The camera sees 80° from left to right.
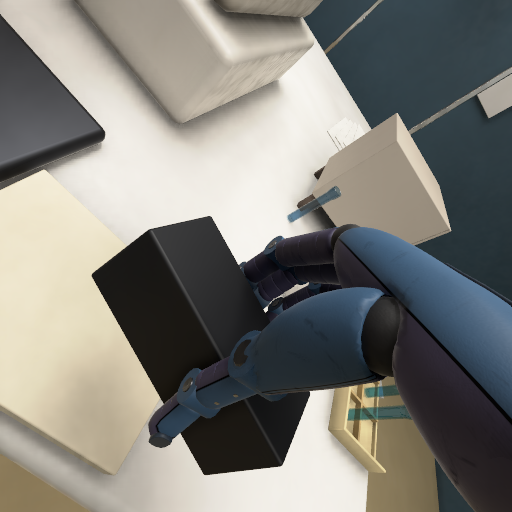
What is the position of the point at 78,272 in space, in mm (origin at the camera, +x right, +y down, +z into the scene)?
(-158, 15, 268)

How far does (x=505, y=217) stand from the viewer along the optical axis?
2.236 m

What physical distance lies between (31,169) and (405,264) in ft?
1.088

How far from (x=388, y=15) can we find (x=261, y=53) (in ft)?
6.341

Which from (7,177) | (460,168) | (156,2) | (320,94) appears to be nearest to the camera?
(7,177)

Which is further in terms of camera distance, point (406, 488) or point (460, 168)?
point (460, 168)

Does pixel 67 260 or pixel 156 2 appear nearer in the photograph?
pixel 67 260

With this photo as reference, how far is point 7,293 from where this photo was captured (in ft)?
0.744

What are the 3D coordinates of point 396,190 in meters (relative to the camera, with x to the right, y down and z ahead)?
(0.261, -0.122, 0.561)

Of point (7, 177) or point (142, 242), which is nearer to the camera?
point (142, 242)

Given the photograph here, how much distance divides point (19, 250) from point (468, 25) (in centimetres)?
243.8

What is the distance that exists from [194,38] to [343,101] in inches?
46.94

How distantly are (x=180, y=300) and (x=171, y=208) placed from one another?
0.930ft

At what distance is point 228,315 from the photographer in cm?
16.0

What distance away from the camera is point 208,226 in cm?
18.1

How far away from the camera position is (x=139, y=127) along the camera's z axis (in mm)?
417

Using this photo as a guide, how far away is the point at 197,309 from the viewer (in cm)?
14.3

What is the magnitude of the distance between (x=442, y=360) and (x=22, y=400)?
0.859 ft

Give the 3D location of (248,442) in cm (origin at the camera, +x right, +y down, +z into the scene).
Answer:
(-0.4, 9.1, 14.8)

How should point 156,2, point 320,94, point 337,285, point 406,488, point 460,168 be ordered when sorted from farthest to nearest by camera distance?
point 460,168 → point 406,488 → point 320,94 → point 156,2 → point 337,285

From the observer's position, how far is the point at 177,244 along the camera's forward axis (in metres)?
0.152

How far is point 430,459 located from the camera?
2.331 meters

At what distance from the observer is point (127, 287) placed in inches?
6.18
